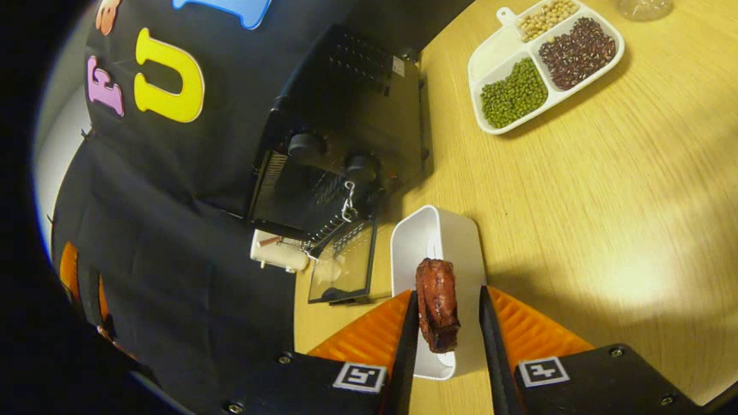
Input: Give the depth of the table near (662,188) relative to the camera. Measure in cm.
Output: 8.1 cm
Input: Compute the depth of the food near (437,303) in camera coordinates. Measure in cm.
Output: 11.9 cm
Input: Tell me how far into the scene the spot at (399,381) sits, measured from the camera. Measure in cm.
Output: 7.6 cm
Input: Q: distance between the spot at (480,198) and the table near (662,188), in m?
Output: 0.151 m
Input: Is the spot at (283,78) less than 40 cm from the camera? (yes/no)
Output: No
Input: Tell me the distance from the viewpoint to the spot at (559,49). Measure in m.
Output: 0.141 m
